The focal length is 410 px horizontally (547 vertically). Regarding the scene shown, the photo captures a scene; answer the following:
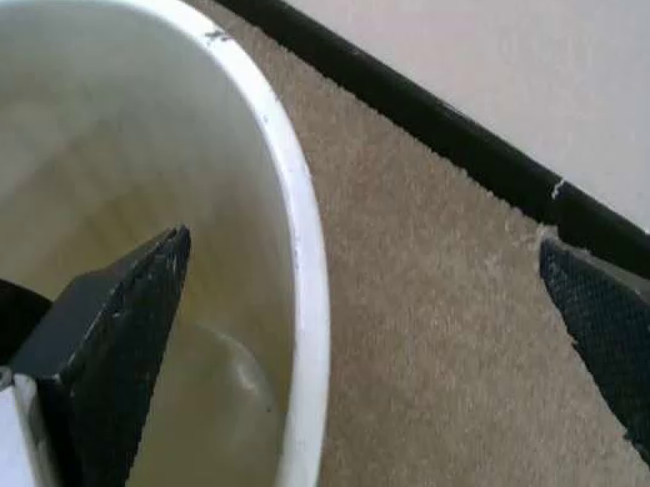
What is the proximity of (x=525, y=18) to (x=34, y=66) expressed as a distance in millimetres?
339

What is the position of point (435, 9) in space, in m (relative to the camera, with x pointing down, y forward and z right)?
(-0.160, 0.371, 0.100)

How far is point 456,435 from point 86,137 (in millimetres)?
333

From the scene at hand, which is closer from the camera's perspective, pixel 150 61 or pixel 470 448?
pixel 150 61

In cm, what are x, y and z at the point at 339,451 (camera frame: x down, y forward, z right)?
(13.9, 36.5, 1.2)

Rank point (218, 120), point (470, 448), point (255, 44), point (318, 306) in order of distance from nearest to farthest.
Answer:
point (318, 306) → point (218, 120) → point (470, 448) → point (255, 44)

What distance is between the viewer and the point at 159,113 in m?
0.207

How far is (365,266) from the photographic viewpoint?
427mm

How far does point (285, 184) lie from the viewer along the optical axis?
14.0cm

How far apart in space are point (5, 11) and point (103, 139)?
2.39 inches

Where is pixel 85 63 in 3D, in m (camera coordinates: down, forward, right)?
(-0.068, 0.199, -0.121)

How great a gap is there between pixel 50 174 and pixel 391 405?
300mm

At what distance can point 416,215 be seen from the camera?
1.447ft

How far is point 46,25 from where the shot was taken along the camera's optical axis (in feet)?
0.617

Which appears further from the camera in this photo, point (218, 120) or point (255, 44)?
point (255, 44)

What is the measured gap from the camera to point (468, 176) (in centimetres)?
45.1

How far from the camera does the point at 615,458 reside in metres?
0.350

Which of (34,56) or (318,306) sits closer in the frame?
(318,306)

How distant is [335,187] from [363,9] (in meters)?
0.144

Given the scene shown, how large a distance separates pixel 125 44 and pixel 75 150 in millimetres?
71

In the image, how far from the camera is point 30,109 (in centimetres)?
21.2

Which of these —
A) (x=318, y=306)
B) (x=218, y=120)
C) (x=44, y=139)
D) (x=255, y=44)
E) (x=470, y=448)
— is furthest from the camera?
(x=255, y=44)

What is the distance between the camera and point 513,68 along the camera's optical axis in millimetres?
358
